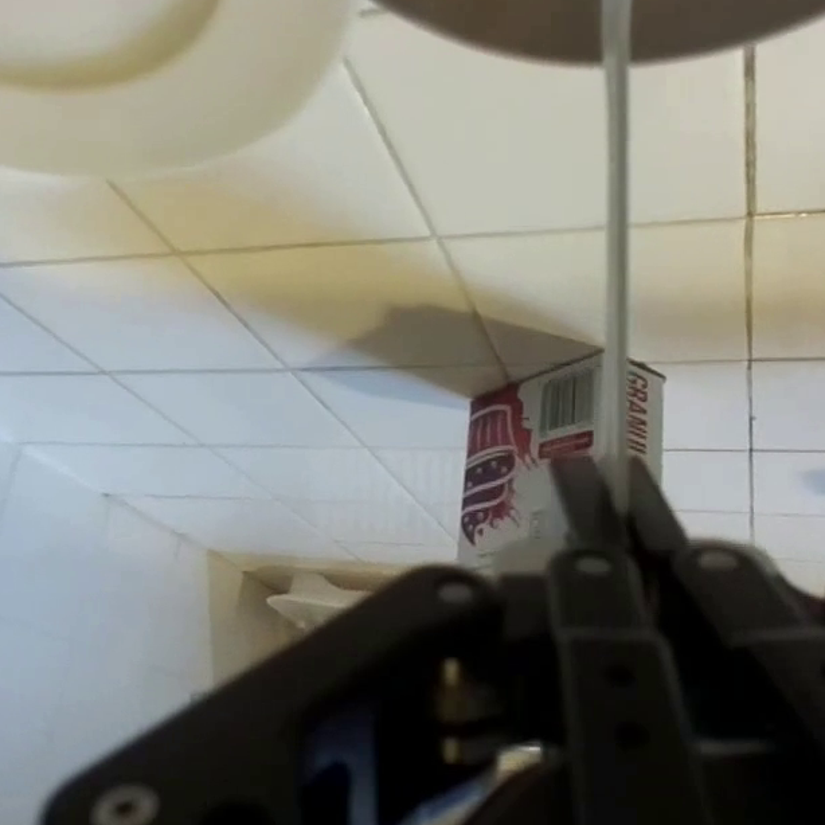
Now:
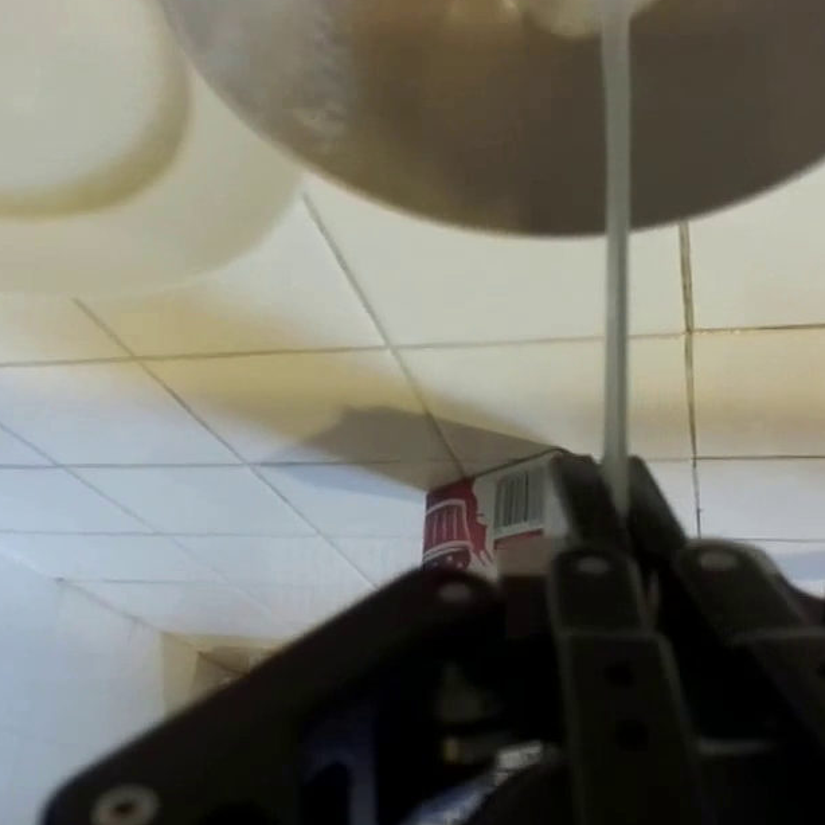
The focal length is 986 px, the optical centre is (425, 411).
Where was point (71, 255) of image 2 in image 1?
[108, 131]
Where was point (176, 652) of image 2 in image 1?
[222, 571]
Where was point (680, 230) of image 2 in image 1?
[745, 94]
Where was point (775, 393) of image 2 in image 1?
out of view
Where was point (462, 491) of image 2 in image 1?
[508, 396]
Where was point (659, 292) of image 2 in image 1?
[719, 171]
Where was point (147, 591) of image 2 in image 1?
[192, 508]
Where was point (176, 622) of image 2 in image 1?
[222, 540]
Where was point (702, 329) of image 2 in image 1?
[763, 214]
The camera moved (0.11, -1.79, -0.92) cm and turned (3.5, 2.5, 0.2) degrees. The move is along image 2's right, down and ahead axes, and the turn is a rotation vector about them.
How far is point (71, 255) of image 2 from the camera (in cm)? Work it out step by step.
In image 1: (108, 131)
Lens distortion: small
Corrected for the turn = (108, 131) rotated by (-3.5, -2.5, -0.2) degrees = (64, 193)
Parallax in y = 193 - 255 = -62 px
Pixels from centre = 193 - 411 = -218 px
Depth = (focal length * move down - pixels from centre * move ahead) / parallax = (986 * (-1.79) - (-218) * (-0.92)) / (-62) = (-1764.94 - 200.56) / (-62) = -1965.5 / (-62) = 31.7 cm
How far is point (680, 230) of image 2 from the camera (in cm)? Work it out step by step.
In image 1: (745, 94)
Lens distortion: small
Corrected for the turn = (745, 94) rotated by (-3.5, -2.5, -0.2) degrees = (692, 162)
Parallax in y = 162 - 230 = -68 px
Pixels from centre = 162 - 411 = -249 px
Depth = (focal length * move down - pixels from centre * move ahead) / parallax = (986 * (-1.79) - (-249) * (-0.92)) / (-68) = (-1764.94 - 229.08) / (-68) = -1994.02 / (-68) = 29.3 cm
